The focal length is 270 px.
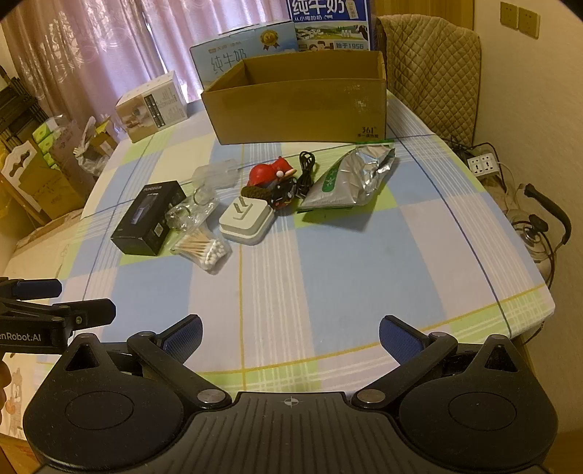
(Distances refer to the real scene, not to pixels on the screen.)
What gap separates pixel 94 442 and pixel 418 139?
562 millimetres

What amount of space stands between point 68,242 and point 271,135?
41.91 inches

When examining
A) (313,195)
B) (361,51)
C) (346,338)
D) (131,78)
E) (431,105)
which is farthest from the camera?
(131,78)

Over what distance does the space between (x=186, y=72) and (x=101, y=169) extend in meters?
0.793

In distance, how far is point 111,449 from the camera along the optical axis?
3.3cm

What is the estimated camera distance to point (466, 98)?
2.424 feet

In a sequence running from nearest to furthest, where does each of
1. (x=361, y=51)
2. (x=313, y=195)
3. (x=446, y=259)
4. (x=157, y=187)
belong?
(x=446, y=259) < (x=313, y=195) < (x=157, y=187) < (x=361, y=51)

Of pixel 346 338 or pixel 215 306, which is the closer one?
pixel 346 338

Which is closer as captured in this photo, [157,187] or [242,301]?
[242,301]

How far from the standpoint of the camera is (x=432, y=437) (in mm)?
40

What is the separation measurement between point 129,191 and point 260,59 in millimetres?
436

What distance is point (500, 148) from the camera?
2.375ft

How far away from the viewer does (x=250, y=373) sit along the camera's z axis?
0.263 m

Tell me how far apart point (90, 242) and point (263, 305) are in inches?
16.01

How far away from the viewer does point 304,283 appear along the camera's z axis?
0.317 m

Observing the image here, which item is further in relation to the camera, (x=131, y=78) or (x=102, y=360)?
(x=131, y=78)

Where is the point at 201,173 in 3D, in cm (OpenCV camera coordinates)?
(-15.7, -13.8, 44.6)

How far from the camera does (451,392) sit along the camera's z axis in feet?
0.171

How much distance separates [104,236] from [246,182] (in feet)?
0.992

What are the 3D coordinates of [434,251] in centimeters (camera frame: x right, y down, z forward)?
(17.9, 0.0, 30.8)

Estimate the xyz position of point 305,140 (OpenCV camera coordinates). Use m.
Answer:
(0.027, -0.212, 0.487)

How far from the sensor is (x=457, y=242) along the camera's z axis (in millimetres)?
308

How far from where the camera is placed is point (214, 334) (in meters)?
0.296
